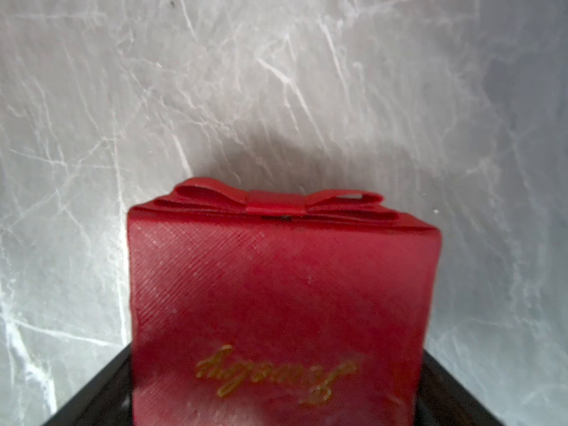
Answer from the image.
Depth check: is the point at (558, 56) in front of the point at (353, 335) from the camera's point of view?
=> Nope.
Depth check: is the point at (386, 321) in front of the point at (507, 50) from the camera's point of view?
=> Yep.
Depth check: is the point at (54, 349) in front of the point at (507, 27) from the camera's point of view?
=> Nope.
